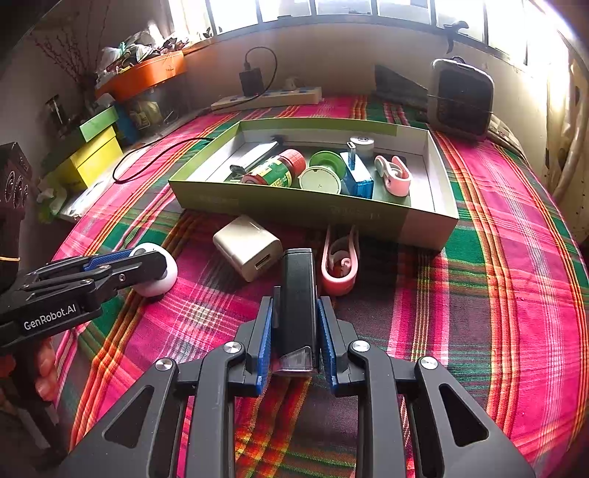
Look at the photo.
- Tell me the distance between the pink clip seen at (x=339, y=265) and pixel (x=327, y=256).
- Approximately 0.9 centimeters.
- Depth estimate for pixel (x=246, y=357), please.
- I'd say 7.5 centimeters.
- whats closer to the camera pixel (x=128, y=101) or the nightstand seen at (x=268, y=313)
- There isn't a nightstand in this view.
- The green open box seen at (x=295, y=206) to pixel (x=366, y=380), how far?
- Approximately 12.3 centimeters.
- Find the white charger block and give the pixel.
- (x=247, y=246)
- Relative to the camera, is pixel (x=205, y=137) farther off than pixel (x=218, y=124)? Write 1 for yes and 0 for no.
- 0
